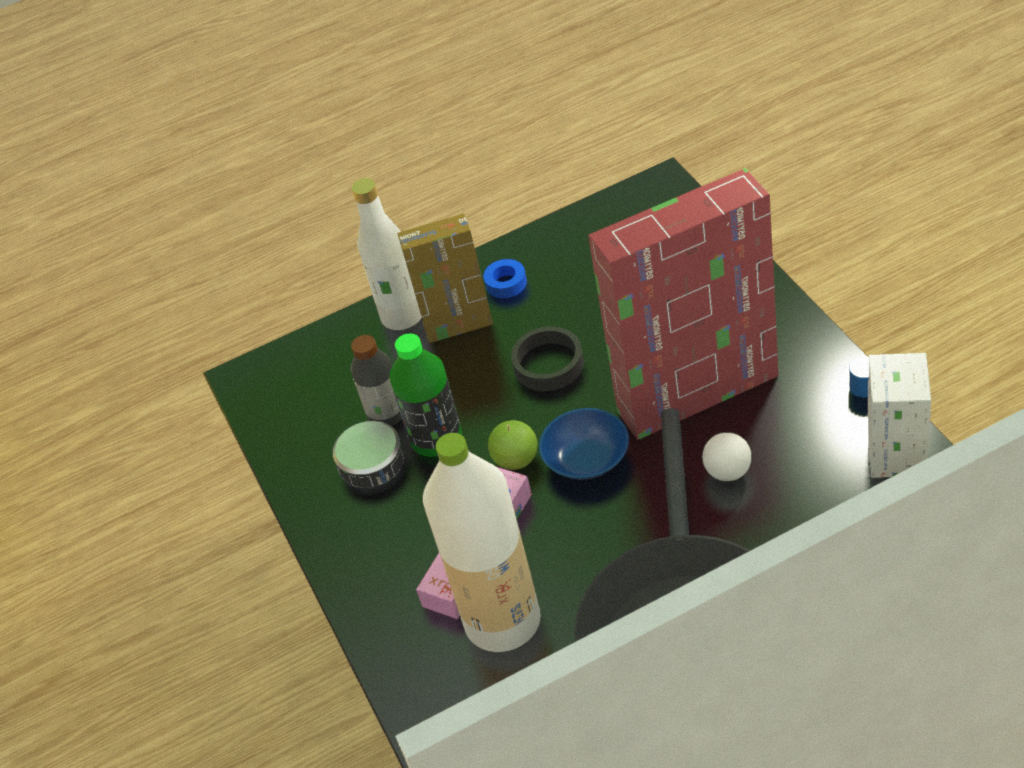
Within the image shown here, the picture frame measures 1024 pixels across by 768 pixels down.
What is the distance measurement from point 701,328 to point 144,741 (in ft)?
3.954

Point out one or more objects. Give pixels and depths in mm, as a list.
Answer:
- bottle (422, 395): 1854 mm

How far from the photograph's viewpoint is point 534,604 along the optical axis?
1.720 metres

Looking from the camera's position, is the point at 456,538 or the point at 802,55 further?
the point at 802,55

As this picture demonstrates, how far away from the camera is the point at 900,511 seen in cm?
114.4

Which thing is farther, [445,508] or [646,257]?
[646,257]

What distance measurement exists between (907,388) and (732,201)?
0.929ft

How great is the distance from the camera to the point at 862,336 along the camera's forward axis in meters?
2.784

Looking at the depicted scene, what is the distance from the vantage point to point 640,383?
1834mm

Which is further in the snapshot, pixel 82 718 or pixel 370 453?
pixel 82 718

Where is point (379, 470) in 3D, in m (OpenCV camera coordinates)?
(-0.162, 0.106, 1.897)

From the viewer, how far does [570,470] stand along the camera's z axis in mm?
1882

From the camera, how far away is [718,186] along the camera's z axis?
1736 millimetres

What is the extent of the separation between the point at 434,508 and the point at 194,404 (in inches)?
57.78

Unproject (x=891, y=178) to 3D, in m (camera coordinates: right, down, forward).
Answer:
(0.745, -0.404, 3.047)

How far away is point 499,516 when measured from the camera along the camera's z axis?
1.574 meters

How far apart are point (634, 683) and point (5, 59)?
3.194 m

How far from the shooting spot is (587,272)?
211.4 centimetres
